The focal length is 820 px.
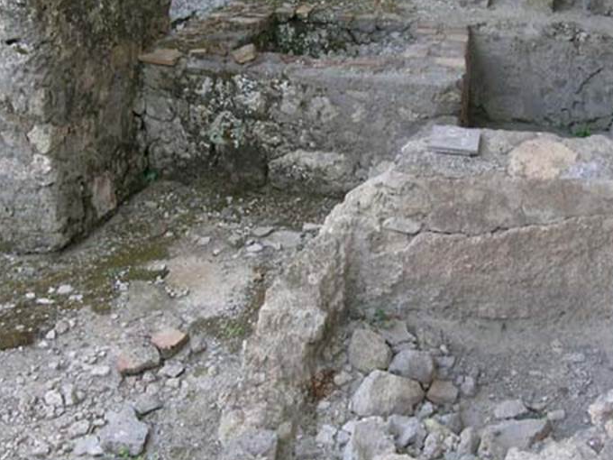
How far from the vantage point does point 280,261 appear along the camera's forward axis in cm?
393

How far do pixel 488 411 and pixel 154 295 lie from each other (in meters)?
1.69

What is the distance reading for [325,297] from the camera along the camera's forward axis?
2709 millimetres

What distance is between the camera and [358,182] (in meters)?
4.40

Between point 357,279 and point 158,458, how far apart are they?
90 cm

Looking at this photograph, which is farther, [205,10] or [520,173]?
[205,10]

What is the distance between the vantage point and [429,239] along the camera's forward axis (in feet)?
9.19

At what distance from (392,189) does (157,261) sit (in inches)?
62.4

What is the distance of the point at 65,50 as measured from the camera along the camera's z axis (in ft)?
12.5

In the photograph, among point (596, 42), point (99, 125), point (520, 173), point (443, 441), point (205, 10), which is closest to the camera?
point (443, 441)

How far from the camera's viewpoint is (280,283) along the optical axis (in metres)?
2.67

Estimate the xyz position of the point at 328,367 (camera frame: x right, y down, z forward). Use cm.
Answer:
(7, 43, 260)

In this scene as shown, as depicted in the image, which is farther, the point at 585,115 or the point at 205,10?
the point at 205,10

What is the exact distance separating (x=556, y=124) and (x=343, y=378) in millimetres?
3369

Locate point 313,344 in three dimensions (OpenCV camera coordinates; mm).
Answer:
(22, 351, 2541)

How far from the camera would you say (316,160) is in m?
4.41

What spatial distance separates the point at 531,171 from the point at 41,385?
77.6 inches

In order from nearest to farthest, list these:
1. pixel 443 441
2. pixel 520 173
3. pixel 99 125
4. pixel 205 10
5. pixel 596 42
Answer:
pixel 443 441 → pixel 520 173 → pixel 99 125 → pixel 596 42 → pixel 205 10

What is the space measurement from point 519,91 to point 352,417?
3474 mm

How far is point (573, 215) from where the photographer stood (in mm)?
2677

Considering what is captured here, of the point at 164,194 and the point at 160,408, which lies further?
the point at 164,194

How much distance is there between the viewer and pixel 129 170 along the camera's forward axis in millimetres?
4519

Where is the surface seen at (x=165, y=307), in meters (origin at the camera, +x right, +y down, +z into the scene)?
(-0.61, 0.33, 3.61)
